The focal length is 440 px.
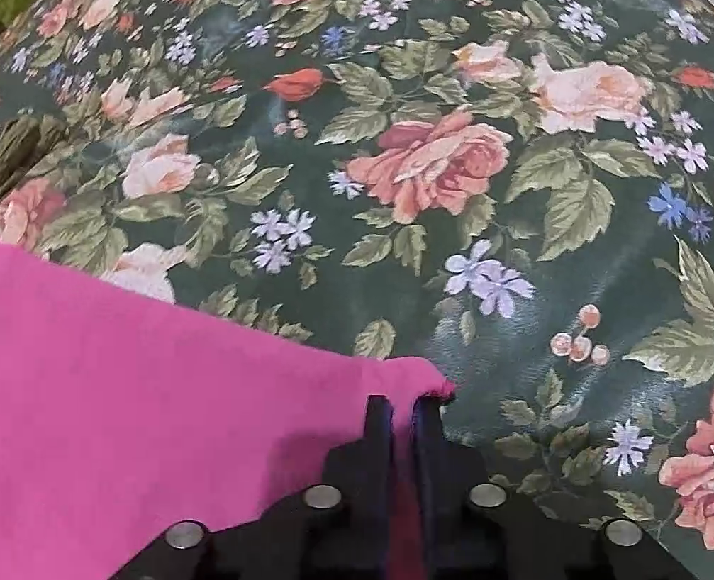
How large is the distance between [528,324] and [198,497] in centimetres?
10.4

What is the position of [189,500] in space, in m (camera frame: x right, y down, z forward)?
(-0.044, 0.053, 0.098)

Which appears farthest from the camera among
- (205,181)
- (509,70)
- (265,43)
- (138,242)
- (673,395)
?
(265,43)

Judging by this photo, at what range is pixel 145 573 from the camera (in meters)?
0.054

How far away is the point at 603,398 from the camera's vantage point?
10.6cm

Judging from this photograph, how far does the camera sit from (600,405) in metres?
0.106

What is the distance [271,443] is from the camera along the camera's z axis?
10.7cm

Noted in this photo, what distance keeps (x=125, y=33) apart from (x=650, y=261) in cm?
38.7

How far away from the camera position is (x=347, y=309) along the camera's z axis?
0.136 meters

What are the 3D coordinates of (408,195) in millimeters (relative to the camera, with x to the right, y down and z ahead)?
(18, -34, 155)

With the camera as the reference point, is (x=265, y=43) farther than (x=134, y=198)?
Yes

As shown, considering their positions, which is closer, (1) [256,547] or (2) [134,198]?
(1) [256,547]

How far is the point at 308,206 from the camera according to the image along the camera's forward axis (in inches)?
5.96

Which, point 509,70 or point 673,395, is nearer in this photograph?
point 673,395

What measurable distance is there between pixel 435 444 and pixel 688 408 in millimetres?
77

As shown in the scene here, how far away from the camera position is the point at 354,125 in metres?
0.174

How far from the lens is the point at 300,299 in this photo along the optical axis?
13.4 centimetres

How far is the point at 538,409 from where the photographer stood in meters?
0.110

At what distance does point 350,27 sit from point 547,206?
0.569 ft

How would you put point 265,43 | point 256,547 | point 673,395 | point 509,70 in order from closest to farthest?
1. point 256,547
2. point 673,395
3. point 509,70
4. point 265,43

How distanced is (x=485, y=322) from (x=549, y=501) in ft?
0.182

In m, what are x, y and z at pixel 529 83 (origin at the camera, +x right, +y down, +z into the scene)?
(0.075, -0.093, 0.169)

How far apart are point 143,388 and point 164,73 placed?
0.253m
